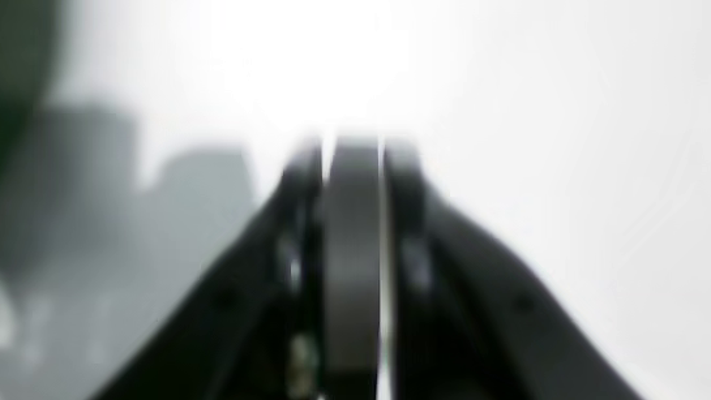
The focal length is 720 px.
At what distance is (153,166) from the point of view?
234 mm

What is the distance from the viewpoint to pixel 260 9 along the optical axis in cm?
23.5

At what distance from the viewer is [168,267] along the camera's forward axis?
0.240 m

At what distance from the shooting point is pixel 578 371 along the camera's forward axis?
0.069 m

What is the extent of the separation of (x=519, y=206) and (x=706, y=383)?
12.2cm

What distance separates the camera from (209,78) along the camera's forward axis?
0.764 feet

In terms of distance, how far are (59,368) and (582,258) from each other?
194 mm

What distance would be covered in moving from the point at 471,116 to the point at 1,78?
0.497 ft

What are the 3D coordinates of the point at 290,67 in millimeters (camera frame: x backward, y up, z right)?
(-239, 43, -21)

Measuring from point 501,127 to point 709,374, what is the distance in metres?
0.146

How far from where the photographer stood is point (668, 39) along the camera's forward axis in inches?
10.47

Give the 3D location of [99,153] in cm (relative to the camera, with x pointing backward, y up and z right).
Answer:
(-23.0, 1.4, -8.1)

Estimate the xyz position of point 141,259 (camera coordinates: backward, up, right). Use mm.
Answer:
(-238, -20, -71)

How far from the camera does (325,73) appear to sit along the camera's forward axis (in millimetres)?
242

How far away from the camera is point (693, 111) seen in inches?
10.81

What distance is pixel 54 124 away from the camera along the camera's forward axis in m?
0.226

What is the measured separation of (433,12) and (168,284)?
0.129 m

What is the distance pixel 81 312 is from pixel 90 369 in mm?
20
